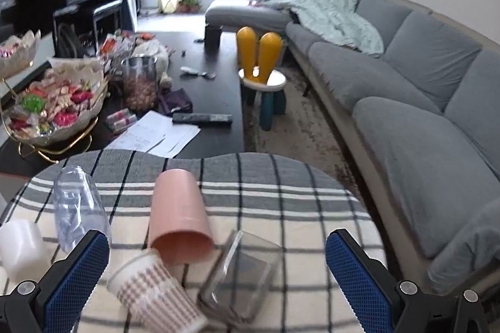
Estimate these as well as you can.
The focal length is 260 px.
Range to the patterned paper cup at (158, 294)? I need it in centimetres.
Somewhere near 21.6 cm.

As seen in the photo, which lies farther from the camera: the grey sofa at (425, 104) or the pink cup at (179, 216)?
It would be the grey sofa.

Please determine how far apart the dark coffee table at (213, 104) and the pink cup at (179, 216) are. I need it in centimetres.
approx 54.7 cm

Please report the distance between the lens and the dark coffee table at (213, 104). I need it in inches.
30.3 in from the camera.

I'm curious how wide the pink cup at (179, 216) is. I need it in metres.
It's about 0.067 m across.

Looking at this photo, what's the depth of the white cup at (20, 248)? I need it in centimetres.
Estimated at 22.6 cm.

